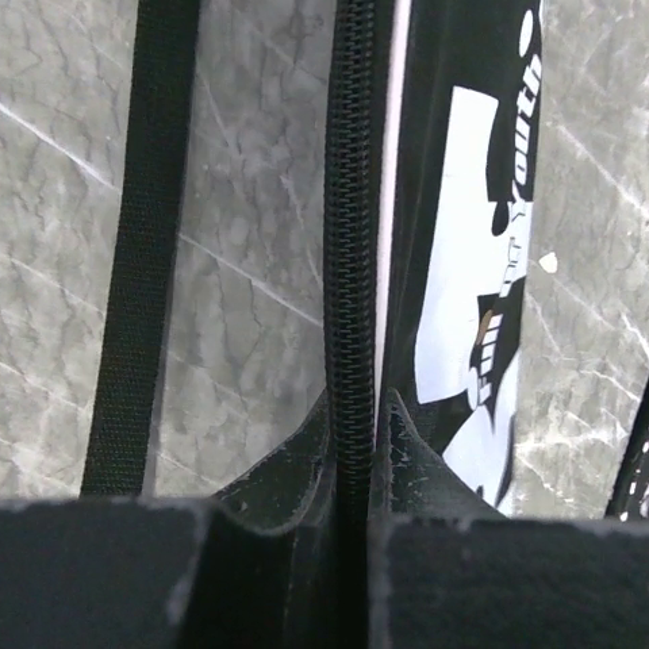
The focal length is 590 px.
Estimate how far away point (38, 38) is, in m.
0.188
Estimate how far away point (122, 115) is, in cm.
19.9
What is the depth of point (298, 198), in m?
0.222
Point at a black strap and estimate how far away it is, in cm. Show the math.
Location: (129, 388)
Opposite edges: (115, 245), (174, 251)
Apparent size = sqrt((174 - 115)^2 + (251 - 245)^2) = 59 px
Real size ≈ 2.0 cm
Distance = focal length * real size / apparent size = 590 * 2.0 / 59 = 20.0 cm
